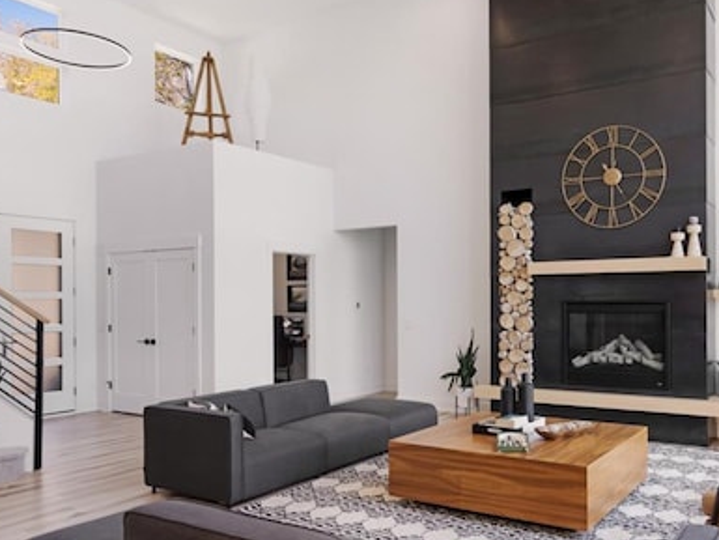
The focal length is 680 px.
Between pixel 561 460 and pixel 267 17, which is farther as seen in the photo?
pixel 267 17

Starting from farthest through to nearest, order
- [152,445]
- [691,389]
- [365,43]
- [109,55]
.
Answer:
[365,43] > [109,55] > [691,389] > [152,445]

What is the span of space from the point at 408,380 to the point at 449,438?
4.00 metres

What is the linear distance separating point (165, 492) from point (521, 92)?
5.00 m

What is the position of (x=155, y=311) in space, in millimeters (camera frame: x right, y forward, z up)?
(-2309, 7989, -486)

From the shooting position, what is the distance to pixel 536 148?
22.2 ft

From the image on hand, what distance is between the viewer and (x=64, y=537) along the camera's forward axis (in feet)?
9.22

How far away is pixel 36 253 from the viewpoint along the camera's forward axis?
26.4 feet

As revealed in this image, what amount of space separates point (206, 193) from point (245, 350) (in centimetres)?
178

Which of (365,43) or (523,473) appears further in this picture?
(365,43)

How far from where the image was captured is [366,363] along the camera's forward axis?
952 cm

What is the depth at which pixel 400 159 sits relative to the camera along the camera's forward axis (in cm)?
844

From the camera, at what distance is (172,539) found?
214 cm

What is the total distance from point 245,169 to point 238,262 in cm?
105

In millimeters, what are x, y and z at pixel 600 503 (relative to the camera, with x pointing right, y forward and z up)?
(1339, 3595, -1299)

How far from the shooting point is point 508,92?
700 centimetres

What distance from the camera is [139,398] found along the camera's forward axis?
26.6 ft

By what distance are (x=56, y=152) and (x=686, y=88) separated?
6.76m

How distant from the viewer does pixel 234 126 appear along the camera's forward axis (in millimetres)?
9886

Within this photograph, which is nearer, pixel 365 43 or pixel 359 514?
pixel 359 514

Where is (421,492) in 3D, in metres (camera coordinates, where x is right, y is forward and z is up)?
(0.38, 4.04, -1.36)

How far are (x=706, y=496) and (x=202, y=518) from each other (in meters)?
2.33

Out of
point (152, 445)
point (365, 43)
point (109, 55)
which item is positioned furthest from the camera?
point (365, 43)
